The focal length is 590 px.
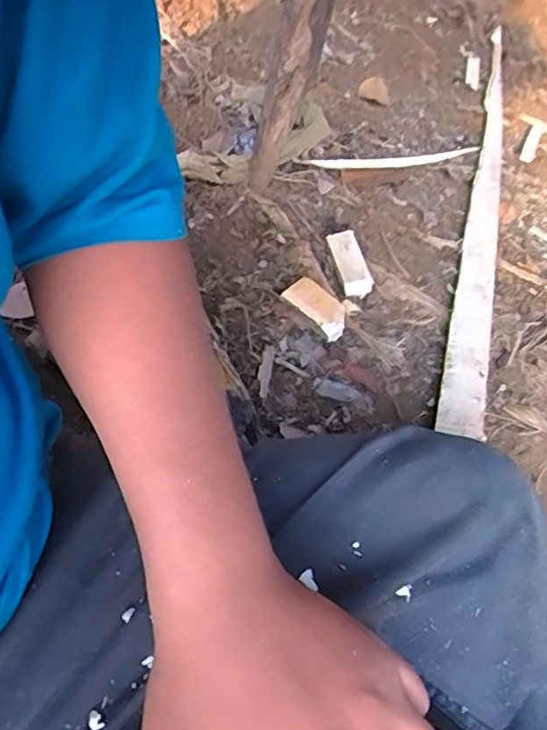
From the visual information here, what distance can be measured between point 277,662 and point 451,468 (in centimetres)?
20.8

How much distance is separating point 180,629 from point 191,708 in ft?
0.089

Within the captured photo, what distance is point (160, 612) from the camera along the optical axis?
241 mm

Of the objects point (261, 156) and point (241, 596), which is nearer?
point (241, 596)

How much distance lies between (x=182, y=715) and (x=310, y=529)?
158mm

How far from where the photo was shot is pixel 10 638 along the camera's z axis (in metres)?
0.284

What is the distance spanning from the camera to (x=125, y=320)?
0.904 feet

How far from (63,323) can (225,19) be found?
115.5 centimetres

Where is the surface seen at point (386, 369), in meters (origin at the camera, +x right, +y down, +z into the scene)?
(0.144, 0.006, 0.751)

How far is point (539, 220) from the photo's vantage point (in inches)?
44.65

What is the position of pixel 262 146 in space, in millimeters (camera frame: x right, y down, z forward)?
(-16, -306, 811)

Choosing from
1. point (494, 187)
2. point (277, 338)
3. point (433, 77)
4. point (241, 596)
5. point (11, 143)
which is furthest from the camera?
point (433, 77)

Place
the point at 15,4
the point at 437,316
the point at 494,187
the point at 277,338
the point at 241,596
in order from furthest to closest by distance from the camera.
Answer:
the point at 494,187 > the point at 437,316 > the point at 277,338 > the point at 241,596 > the point at 15,4

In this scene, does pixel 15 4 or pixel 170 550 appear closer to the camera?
pixel 15 4

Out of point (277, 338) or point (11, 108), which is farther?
point (277, 338)

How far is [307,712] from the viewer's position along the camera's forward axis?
0.746 feet

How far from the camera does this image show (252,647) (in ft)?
0.763

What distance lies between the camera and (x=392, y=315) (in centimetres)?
82.0

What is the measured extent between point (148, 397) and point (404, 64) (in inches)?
60.27

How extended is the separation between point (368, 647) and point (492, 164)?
1282mm

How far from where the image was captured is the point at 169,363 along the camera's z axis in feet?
0.901

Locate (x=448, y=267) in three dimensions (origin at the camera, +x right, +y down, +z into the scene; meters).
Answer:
(0.270, -0.151, 0.908)

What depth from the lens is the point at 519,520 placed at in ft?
1.309
